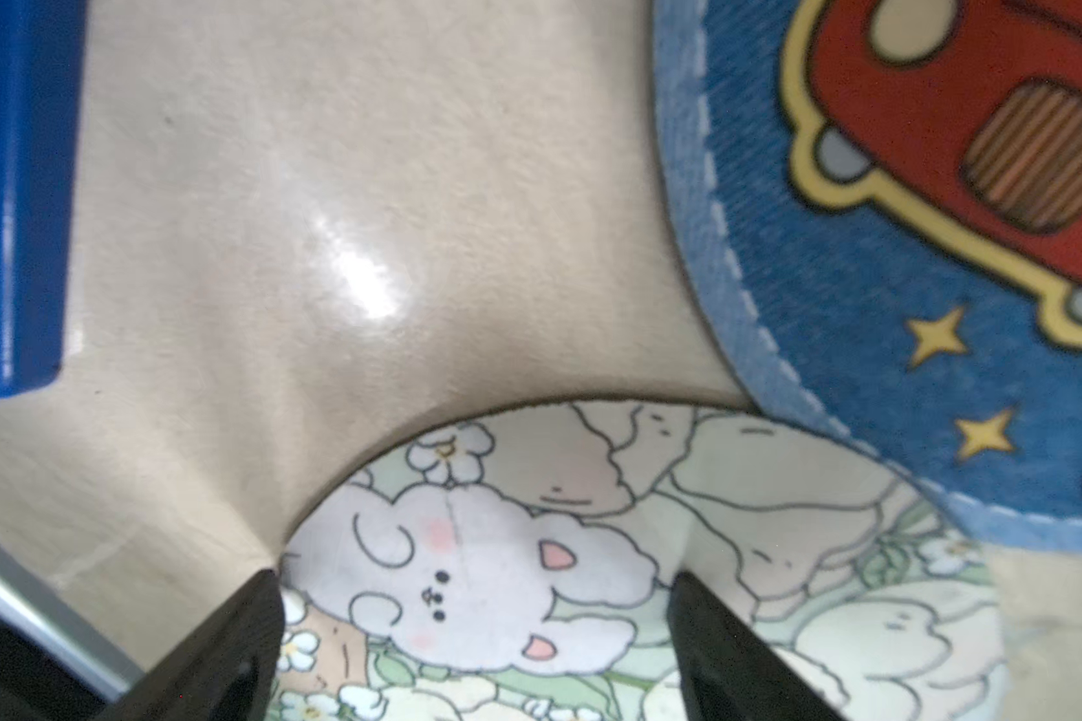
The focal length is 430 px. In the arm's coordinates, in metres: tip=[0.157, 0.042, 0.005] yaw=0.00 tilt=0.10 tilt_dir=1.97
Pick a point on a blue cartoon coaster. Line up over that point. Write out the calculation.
Blue cartoon coaster: pixel (894, 120)
Where the gripper would land: (495, 597)
Gap right in the picture ≈ 0.051 m
Gap up in the picture ≈ 0.087 m
Picture right, in the arm's axes = (cos(yaw), sin(yaw)) = (cos(0.00), sin(0.00)) = (1.000, 0.000)
Picture up, in the arm's axes = (-sin(yaw), cos(yaw)) = (0.000, 1.000)
Move = gap right × picture right + gap up × picture up = 0.051 × (1.000, 0.000) + 0.087 × (0.000, 1.000) = (0.051, 0.087) m
New position = tip + move = (0.157, 0.042) + (0.051, 0.087) = (0.208, 0.129) m
Length of the move = √(0.051² + 0.087²) = 0.101 m
Lined up before moving (within 0.02 m)? 0.101 ≥ 0.02, so no
